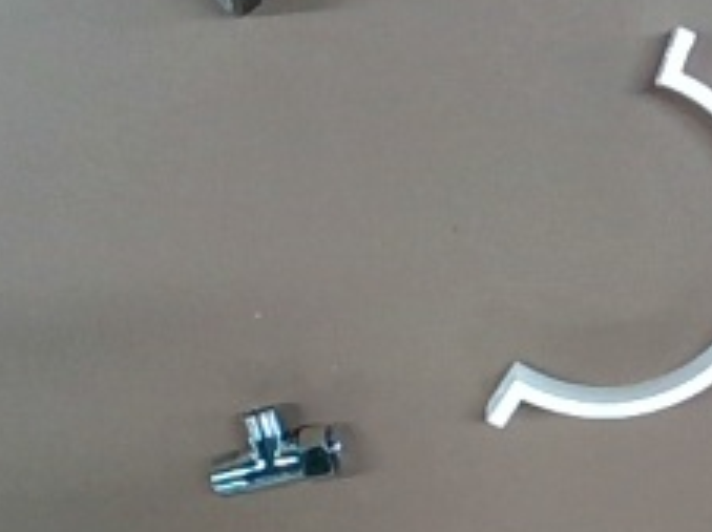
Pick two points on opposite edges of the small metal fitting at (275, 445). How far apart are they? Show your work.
True size ≈ 5.3 cm
Edge pixels: (229, 454), (337, 434)
Size in pixels = √((337 - 229)² + (454 - 434)²) = 110 px
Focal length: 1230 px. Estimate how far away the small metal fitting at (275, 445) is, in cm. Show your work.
Distance from the camera = focal length · true size / size in pixels = 1230 · 5.3 / 110 = 59.3 cm
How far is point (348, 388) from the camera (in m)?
0.571
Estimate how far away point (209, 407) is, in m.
0.573
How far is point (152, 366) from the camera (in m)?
0.571
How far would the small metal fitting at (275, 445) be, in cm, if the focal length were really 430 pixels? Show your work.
Distance from the camera = focal length · true size / size in pixels = 430 · 5.3 / 110 = 20.7 cm
